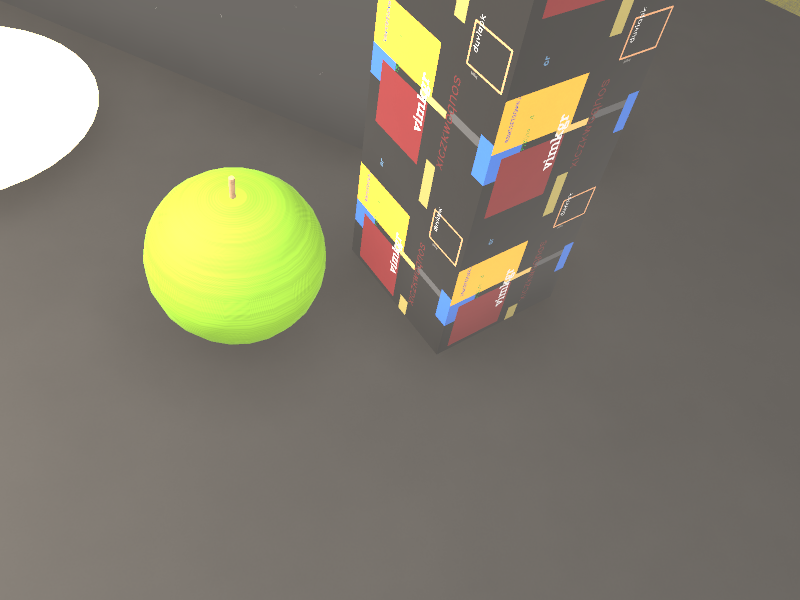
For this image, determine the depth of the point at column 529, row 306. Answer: Maybe 383 mm.
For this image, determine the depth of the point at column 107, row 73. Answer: Maybe 459 mm.
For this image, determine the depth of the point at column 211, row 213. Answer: Maybe 304 mm.
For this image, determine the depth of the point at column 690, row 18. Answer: Maybe 579 mm.
